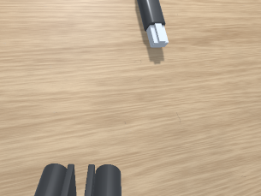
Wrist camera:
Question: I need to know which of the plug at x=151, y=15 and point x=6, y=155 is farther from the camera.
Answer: The plug at x=151, y=15.

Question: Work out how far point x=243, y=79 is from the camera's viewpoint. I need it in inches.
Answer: Looks like 8.3in.

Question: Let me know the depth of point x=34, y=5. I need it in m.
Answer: Approximately 0.172m.

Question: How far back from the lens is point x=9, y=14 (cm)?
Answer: About 16.3cm from the camera.

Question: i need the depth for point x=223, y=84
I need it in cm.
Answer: It's 20.2cm away.

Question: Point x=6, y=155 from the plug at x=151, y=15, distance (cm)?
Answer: ~13.4cm

